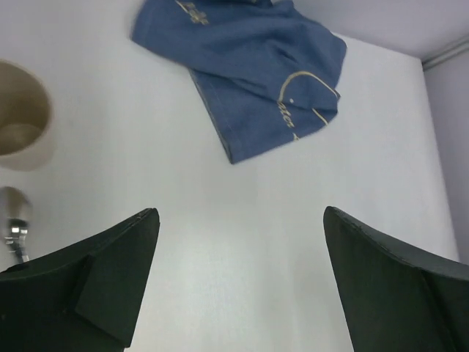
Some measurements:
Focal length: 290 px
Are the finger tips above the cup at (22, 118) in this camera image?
Nope
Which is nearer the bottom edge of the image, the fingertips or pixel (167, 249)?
Pixel (167, 249)
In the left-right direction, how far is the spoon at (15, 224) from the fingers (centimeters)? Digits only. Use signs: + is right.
-25.2
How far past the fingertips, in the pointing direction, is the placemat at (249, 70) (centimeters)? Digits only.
37.8
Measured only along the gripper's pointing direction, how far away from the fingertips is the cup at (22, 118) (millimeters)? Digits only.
178
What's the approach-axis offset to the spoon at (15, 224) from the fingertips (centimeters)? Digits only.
7.9
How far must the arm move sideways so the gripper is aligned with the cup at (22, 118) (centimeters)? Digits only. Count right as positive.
-25.3
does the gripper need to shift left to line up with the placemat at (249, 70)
Nope
